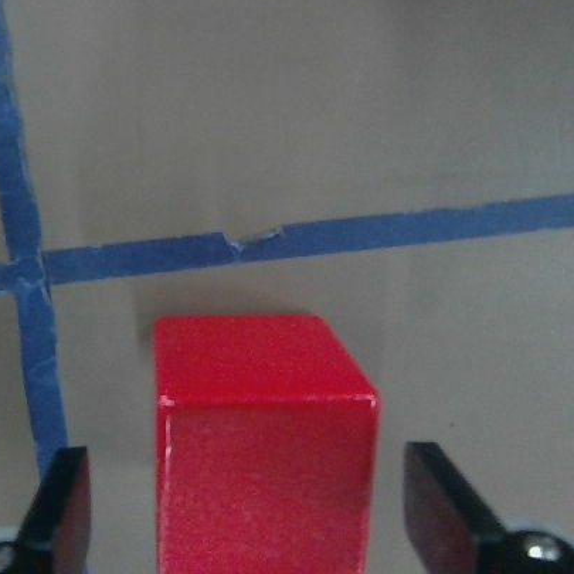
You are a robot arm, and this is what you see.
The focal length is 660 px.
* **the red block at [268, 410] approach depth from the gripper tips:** 0.01 metres
